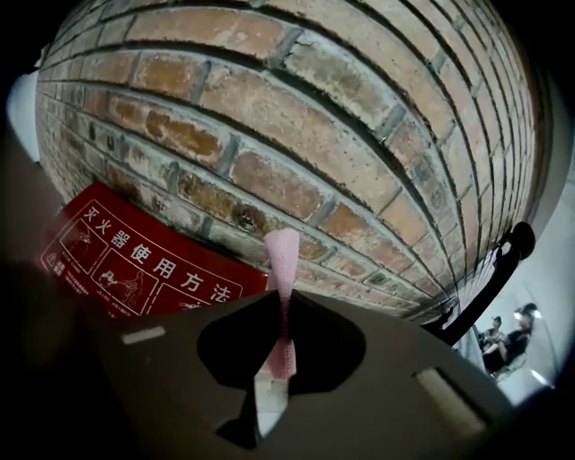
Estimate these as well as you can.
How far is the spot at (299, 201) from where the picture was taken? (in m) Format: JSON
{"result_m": 0.16}

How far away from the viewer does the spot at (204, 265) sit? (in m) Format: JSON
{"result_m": 0.16}

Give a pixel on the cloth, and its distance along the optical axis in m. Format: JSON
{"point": [283, 260], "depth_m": 0.10}

